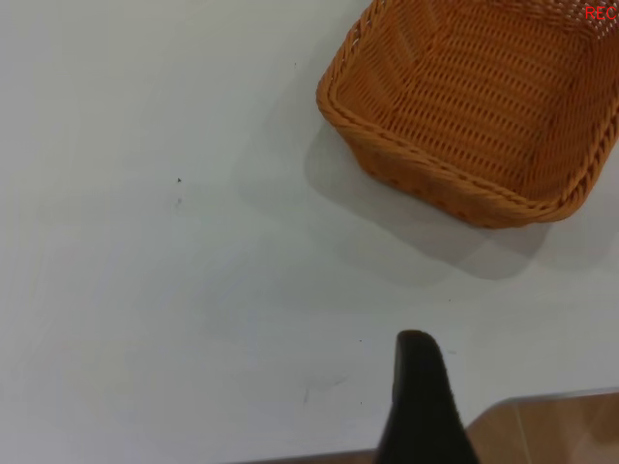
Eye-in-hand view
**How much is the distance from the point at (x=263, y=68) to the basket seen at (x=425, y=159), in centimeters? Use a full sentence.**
Taking depth into account, the point at (x=263, y=68) and the basket seen at (x=425, y=159) are 23cm apart.

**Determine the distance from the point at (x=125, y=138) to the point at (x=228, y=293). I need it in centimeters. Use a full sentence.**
The direct distance between the point at (x=125, y=138) and the point at (x=228, y=293) works out to 18cm.

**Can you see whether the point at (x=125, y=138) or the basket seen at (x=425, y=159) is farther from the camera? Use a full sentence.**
Comparing the point at (x=125, y=138) with the basket seen at (x=425, y=159), the object at greater depth is the point at (x=125, y=138).

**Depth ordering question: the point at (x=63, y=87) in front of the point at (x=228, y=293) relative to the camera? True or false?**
False

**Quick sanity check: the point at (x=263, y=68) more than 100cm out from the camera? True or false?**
False

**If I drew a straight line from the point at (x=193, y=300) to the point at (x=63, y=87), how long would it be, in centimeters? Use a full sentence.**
The straight-line distance between the point at (x=193, y=300) and the point at (x=63, y=87) is 25cm.

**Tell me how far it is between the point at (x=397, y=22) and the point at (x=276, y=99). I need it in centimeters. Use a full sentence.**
The 3D distance between the point at (x=397, y=22) and the point at (x=276, y=99) comes to 12cm.

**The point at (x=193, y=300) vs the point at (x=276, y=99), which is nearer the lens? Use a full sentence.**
Between the point at (x=193, y=300) and the point at (x=276, y=99), the one more in the foreground is the point at (x=193, y=300).

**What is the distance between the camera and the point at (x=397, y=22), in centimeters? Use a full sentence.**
Looking through the camera, the point at (x=397, y=22) is about 50cm away.

